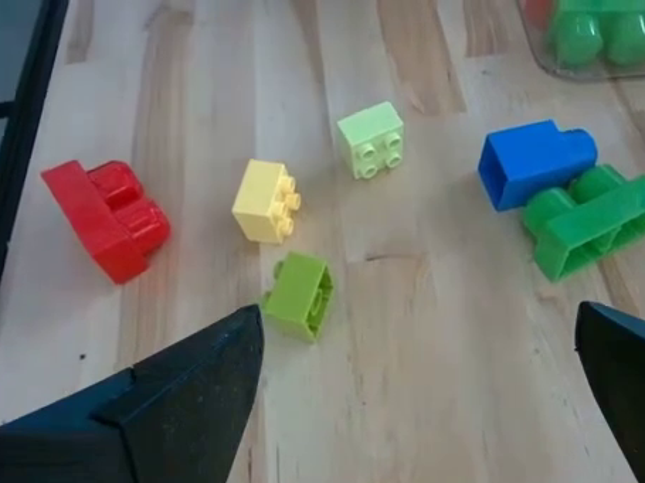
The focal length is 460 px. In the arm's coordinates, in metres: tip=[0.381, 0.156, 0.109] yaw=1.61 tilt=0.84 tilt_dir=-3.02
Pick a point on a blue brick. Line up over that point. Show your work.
Blue brick: at (535, 159)
Spot straight below the gripper: (434, 410)
Gap right in the image ≈ 0.057 m
Gap up in the image ≈ 0.119 m
Image right, in the arm's axes = (cos(yaw), sin(yaw)) = (cos(1.61), sin(1.61)) = (-0.039, 0.999)
Image up, in the arm's axes = (-sin(yaw), cos(yaw)) = (-0.999, -0.039)
Move = gap right * image right + gap up * image up = 0.057 * (-0.039, 0.999) + 0.119 * (-0.999, -0.039) = (-0.121, 0.052) m
New position = tip + move = (0.381, 0.156) + (-0.121, 0.052) = (0.260, 0.208) m
Length of the move = sqrt((-0.121)^2 + 0.052^2) = 0.132 m
Already lined up (within 0.02 m)? 0.132 >= 0.02, so no
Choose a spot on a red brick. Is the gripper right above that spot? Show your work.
Red brick: at (107, 216)
Spot straight below the gripper: (434, 410)
Gap right in the image ≈ -0.158 m
Gap up in the image ≈ 0.087 m
Image right, in the arm's axes = (cos(yaw), sin(yaw)) = (cos(1.61), sin(1.61)) = (-0.039, 0.999)
Image up, in the arm's axes = (-sin(yaw), cos(yaw)) = (-0.999, -0.039)
Move = gap right * image right + gap up * image up = -0.158 * (-0.039, 0.999) + 0.087 * (-0.999, -0.039) = (-0.081, -0.161) m
New position = tip + move = (0.381, 0.156) + (-0.081, -0.161) = (0.300, -0.005) m
Length of the move = sqrt((-0.081)^2 + (-0.161)^2) = 0.180 m
Lined up (within 0.02 m)? 0.180 >= 0.02, so no
